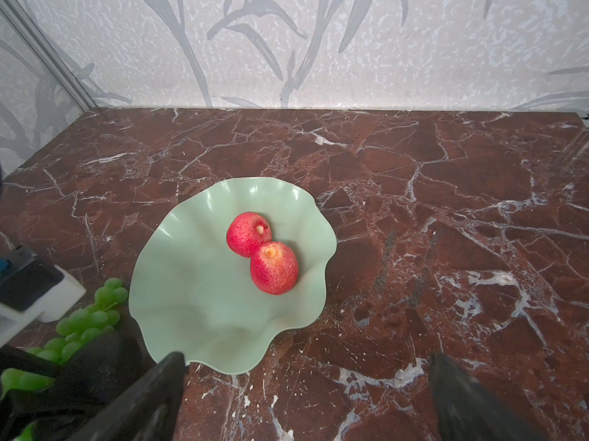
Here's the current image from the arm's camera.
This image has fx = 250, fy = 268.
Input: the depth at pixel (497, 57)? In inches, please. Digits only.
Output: 16.7
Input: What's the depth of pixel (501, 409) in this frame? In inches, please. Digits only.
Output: 2.5
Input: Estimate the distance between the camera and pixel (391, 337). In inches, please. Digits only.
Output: 10.3
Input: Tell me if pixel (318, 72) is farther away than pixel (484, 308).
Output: yes
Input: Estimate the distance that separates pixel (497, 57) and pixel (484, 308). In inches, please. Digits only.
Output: 16.5
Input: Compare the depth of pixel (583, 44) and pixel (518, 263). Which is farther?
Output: pixel (583, 44)
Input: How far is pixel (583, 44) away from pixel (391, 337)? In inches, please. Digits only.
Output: 21.2
